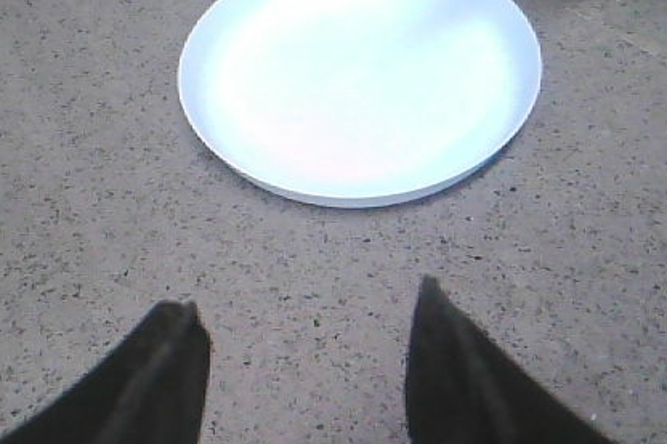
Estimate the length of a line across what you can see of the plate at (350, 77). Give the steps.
Actual span ~ 18.1 cm
Edge pixels: (178, 79), (539, 79)
Span in pixels = 539 - 178 = 361 px
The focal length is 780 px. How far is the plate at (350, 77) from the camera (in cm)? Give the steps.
Depth = focal length * actual span / span in pixels = 780 * 18.1 / 361 = 39.1 cm
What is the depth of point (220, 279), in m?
0.347
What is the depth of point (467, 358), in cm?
10.1
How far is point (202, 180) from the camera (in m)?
0.384
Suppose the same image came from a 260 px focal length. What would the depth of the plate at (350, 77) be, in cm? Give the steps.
Depth = focal length * actual span / span in pixels = 260 * 18.1 / 361 = 13.0 cm
